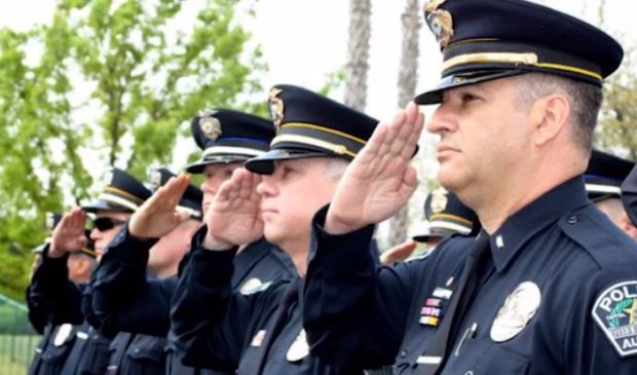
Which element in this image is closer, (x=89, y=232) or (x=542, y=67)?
(x=542, y=67)

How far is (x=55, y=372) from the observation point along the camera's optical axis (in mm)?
17971

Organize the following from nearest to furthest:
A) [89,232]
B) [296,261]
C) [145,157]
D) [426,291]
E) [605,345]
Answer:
[605,345]
[426,291]
[296,261]
[89,232]
[145,157]

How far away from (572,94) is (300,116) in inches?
120

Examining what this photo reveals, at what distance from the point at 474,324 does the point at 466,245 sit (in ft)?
3.03

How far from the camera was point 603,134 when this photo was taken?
32338mm

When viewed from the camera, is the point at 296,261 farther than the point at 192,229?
No

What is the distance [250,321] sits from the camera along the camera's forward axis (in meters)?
9.72

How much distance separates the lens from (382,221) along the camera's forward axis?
23.3 feet

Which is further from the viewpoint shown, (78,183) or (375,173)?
(78,183)

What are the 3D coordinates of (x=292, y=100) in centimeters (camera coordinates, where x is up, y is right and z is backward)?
(36, -11, -928)

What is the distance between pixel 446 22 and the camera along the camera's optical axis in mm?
6658

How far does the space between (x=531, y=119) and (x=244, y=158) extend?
18.4 ft

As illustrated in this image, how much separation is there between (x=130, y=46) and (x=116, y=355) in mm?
19942

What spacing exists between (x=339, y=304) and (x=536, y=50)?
4.43 feet

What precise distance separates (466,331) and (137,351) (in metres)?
8.04

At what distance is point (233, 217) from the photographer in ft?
32.1

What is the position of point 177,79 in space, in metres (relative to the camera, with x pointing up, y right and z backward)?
(1.67, -2.19, -34.87)

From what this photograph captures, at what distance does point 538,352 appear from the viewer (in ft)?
18.3

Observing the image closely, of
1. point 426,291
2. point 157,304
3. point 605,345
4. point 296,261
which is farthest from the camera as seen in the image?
point 157,304

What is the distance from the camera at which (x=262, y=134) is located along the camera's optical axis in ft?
39.5

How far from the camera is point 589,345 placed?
215 inches

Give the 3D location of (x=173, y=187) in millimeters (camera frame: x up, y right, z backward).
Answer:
(0, -716, -11102)
